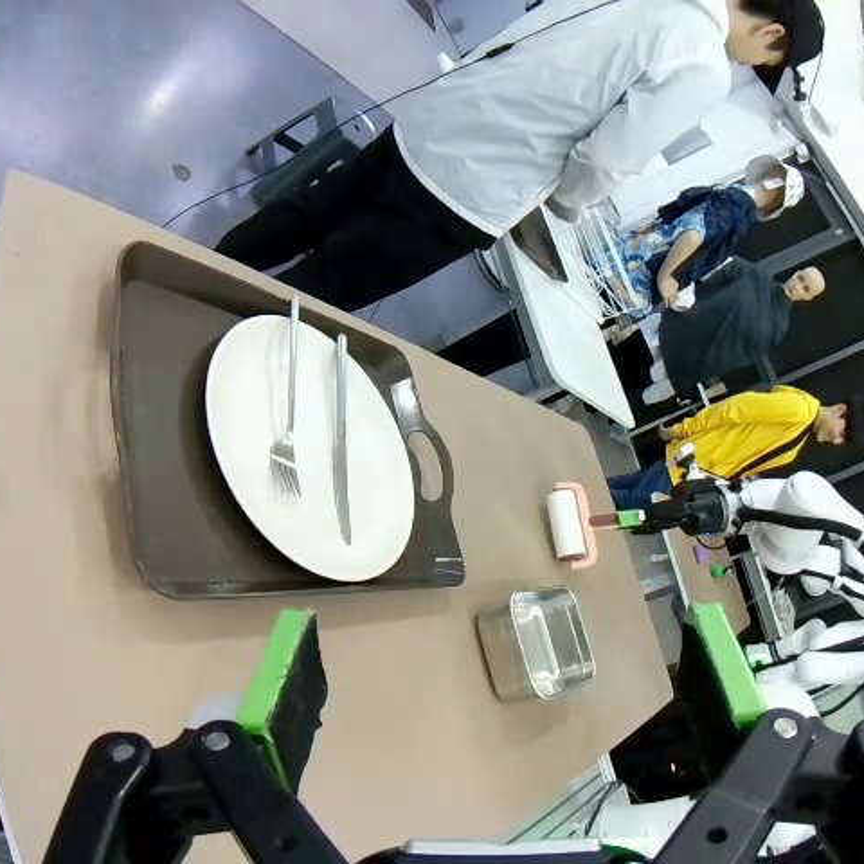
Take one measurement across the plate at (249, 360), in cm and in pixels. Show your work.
Actual span ~ 24.9 cm
Edges: (246, 322), (373, 576)
Apparent span = sqrt((373 - 246)**2 + (576 - 322)**2) = 284 px
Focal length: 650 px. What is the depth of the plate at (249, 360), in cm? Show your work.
Depth = focal length * actual span / apparent span = 650 * 24.9 / 284 = 57.0 cm
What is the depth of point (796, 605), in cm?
395.1
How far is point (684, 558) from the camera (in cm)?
214.6
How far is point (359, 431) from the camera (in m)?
0.635
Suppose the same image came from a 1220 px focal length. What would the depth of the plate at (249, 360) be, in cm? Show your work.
Depth = focal length * actual span / apparent span = 1220 * 24.9 / 284 = 107.0 cm
